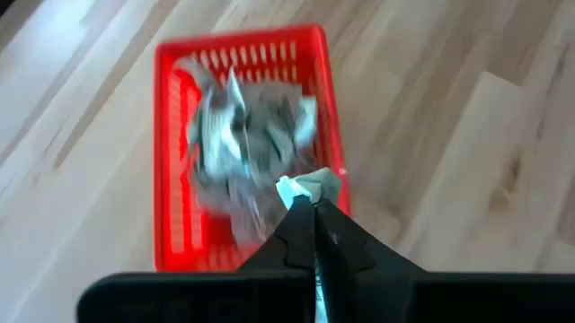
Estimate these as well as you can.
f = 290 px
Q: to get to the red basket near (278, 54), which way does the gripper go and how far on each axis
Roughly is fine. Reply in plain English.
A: Along the gripper's own axes, the red basket is offset from the fingertips by 18 millimetres left, 59 millimetres up and 122 millimetres forward.
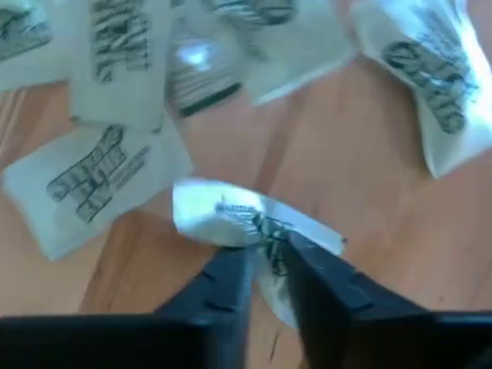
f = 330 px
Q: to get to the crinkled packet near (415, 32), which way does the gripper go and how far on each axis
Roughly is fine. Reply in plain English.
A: Along the gripper's own axes, the crinkled packet near (415, 32) is offset from the fingertips by 42 millimetres right, 64 millimetres up and 12 millimetres forward.
